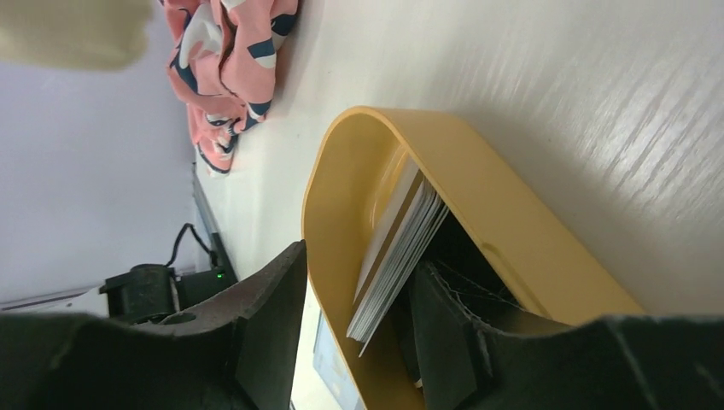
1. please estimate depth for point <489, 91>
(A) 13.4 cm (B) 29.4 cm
(A)
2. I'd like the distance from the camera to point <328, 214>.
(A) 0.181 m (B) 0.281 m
(A)
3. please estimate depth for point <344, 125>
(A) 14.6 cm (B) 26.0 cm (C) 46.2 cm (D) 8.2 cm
(A)
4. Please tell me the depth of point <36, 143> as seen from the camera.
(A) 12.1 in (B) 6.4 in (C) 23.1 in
(C)
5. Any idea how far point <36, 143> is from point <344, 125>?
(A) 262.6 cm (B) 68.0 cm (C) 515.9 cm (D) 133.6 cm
(B)
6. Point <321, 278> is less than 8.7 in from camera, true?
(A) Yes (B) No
(A)
